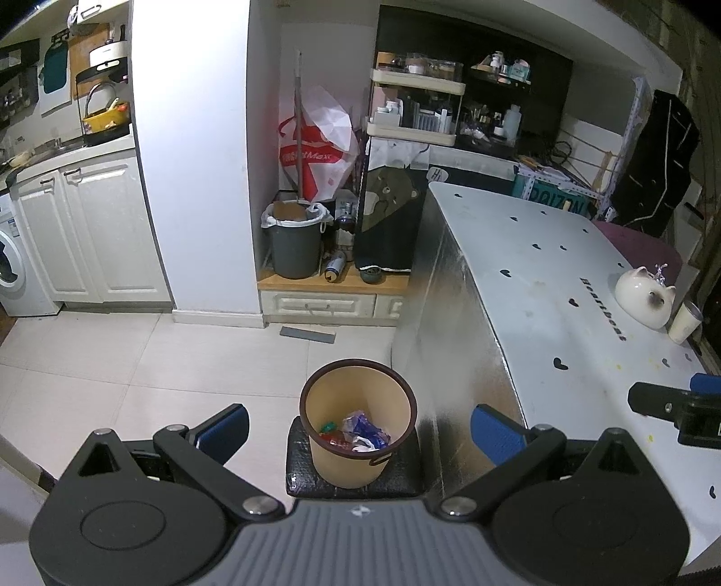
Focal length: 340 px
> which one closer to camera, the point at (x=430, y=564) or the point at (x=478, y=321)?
the point at (x=430, y=564)
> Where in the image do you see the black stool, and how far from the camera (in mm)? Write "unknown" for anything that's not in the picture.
(x=306, y=473), 844 mm
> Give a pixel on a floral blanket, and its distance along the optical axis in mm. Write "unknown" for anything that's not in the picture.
unknown
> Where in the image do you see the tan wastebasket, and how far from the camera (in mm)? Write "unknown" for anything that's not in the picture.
(x=358, y=421), 810 mm
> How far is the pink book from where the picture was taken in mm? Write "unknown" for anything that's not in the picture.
unknown
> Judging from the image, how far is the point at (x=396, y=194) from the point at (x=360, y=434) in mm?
roughly 885 mm
